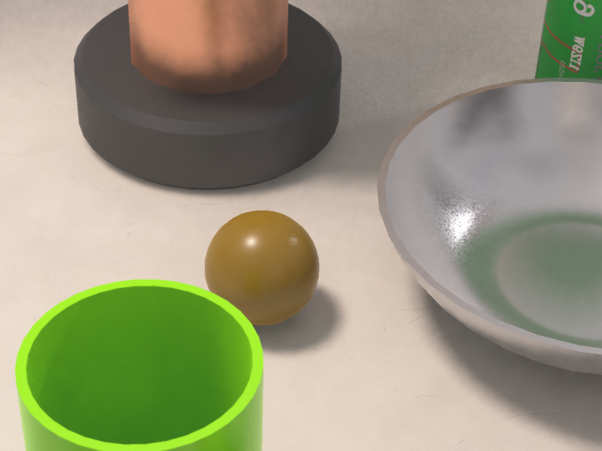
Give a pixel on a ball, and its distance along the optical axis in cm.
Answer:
(262, 266), 50.8 cm

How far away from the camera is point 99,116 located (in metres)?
0.595

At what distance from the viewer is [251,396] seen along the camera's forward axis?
1.261 ft

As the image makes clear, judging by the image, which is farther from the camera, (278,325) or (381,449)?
(278,325)

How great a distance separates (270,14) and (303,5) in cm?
13.8

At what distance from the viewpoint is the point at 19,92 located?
653 mm

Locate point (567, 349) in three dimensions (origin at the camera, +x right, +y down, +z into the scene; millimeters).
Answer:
(88, 41, 470)

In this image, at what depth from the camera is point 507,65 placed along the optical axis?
0.682 metres

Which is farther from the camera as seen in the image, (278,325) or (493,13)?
(493,13)

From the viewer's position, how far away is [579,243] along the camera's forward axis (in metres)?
0.572

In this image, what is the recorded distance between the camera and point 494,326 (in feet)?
1.570

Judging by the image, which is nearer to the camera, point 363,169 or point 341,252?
point 341,252

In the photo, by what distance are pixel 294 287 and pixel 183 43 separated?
12.6 cm

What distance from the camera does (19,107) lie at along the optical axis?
0.643 meters

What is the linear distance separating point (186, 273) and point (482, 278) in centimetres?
11.6

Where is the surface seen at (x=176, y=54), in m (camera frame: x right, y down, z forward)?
(-0.051, -0.070, 0.583)

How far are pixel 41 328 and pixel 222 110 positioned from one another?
0.661 feet

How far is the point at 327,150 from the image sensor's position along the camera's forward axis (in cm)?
62.4
